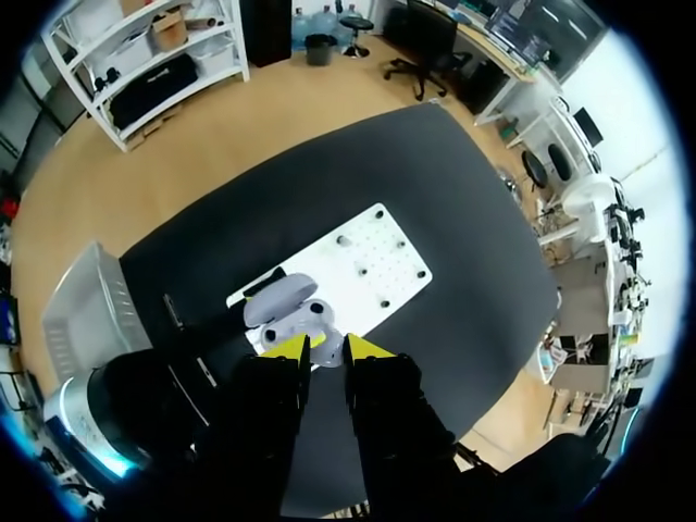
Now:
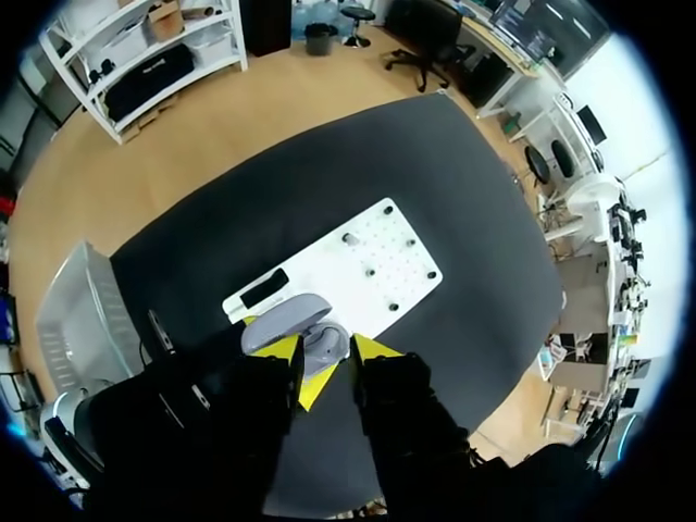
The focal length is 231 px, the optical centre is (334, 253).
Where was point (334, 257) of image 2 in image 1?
[329, 257]
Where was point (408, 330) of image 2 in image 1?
[398, 327]
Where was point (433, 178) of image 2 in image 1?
[423, 184]
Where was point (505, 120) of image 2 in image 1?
[502, 126]
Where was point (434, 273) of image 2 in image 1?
[423, 272]
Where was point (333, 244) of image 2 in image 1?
[328, 245]
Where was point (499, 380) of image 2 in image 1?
[493, 378]
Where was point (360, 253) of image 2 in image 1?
[353, 254]
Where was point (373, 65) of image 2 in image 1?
[372, 75]
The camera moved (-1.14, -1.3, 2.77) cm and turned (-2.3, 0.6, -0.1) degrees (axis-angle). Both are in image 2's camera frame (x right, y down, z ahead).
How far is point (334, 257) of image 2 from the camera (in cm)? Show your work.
Match in image 1: (329, 257)
Lens distortion: small
With the camera's turn undone = (329, 257) rotated by (2.3, -0.6, 0.1) degrees = (327, 248)
Parallax in y = 248 - 257 = -9 px, too small to triangulate
Depth by eye ≈ 32.2 cm
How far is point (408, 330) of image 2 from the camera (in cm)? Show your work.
Match in image 1: (398, 327)
Lens distortion: small
With the camera's turn undone = (398, 327) rotated by (2.3, -0.6, 0.1) degrees = (395, 317)
Parallax in x = 395 - 408 = -13 px
Pixels from centre = 395 - 334 = 61 px
Depth = (focal length * move right - pixels from centre * move ahead) / parallax = (231 * (-1.14) - 61 * 2.77) / (-13) = (-263.34 - 168.97) / (-13) = -432.31 / (-13) = 33.3 cm
